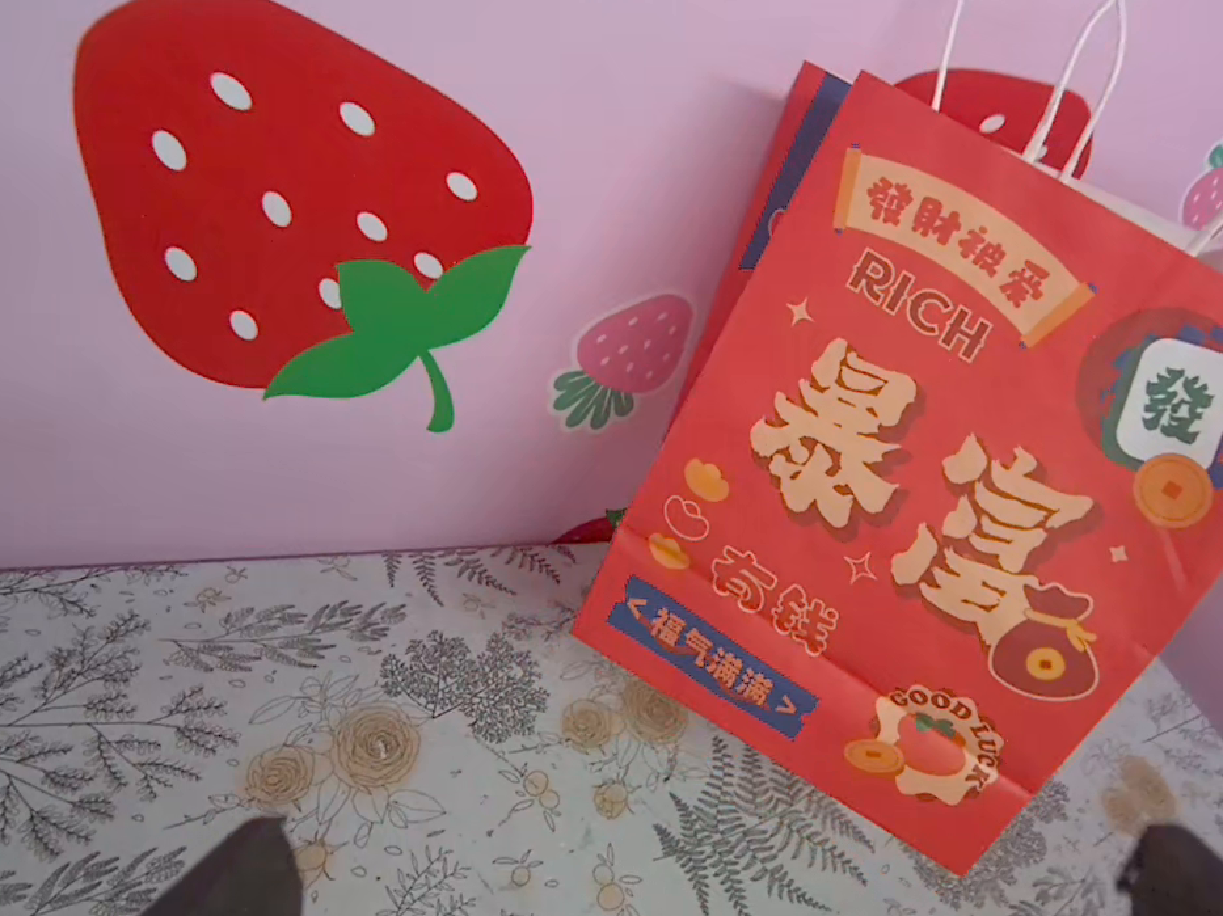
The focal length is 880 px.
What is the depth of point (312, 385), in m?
0.402
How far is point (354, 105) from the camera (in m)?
0.335
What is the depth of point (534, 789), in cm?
42.4
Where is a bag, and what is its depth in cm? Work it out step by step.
Location: (957, 492)
Opposite edges: (777, 761), (1122, 207)
Size in the image = √((1122 − 777)² + (761 − 207)²) = 653 px
Real size ≈ 27.8 cm
Depth = focal length × real size / size in the image = 880 × 27.8 / 653 = 37.5 cm
